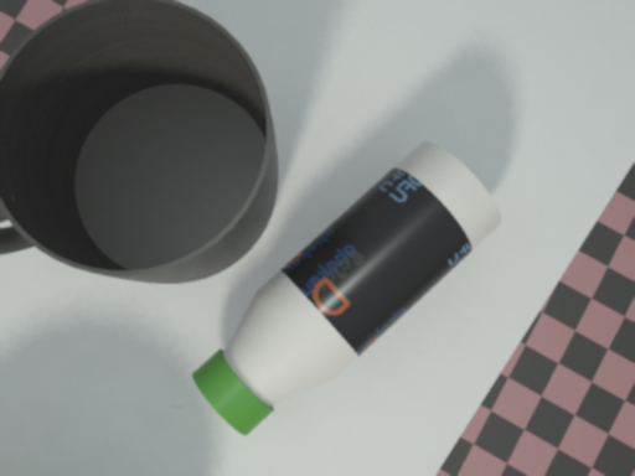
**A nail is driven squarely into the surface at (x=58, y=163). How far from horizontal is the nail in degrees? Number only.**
3

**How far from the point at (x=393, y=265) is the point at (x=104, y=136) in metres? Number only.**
0.133

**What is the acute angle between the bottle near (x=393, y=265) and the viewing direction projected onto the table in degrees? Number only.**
47

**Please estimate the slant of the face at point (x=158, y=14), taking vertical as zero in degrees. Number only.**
0

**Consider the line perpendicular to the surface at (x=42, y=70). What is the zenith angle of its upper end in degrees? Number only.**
90

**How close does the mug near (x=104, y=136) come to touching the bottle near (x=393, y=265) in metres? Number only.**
0.015

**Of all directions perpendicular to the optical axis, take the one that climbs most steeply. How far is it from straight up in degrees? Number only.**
83

